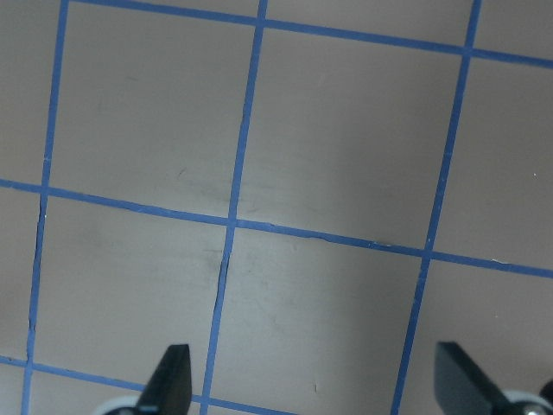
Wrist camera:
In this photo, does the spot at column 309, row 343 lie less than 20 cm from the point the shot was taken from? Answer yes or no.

No.

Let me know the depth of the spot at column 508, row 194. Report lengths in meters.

0.468

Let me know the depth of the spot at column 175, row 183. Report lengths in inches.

19.4

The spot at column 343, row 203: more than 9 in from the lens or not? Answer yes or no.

Yes.

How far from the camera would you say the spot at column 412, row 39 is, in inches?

18.0

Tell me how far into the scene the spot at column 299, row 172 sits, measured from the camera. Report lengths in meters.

0.481

